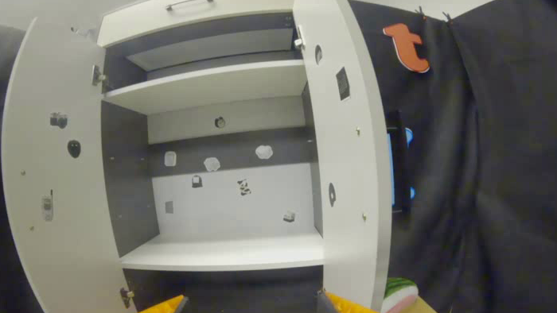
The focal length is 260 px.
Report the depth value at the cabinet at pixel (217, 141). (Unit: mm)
736 mm
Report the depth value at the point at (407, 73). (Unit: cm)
86.9 cm
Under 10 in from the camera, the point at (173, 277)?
no
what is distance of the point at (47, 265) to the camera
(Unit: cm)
23.7 cm
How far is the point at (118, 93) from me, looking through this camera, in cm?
48.3 cm
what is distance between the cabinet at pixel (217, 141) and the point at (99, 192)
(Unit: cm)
38.1 cm
